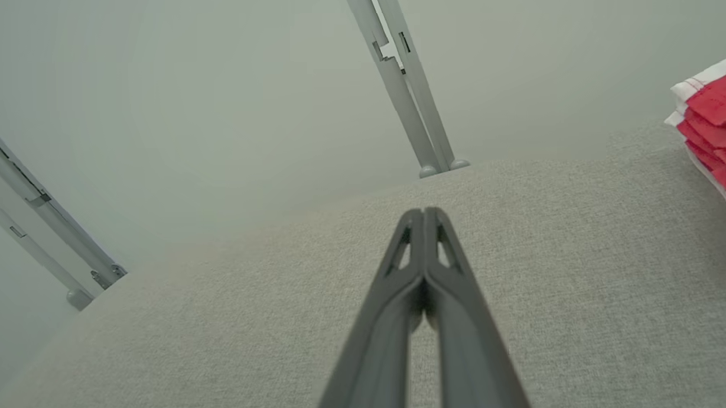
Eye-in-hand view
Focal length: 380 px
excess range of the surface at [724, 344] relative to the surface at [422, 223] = 6 centimetres
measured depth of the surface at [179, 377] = 34 centimetres
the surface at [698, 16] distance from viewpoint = 51 centimetres
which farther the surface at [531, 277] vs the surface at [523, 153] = the surface at [523, 153]
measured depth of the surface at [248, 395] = 28 centimetres
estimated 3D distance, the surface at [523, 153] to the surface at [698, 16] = 43 centimetres
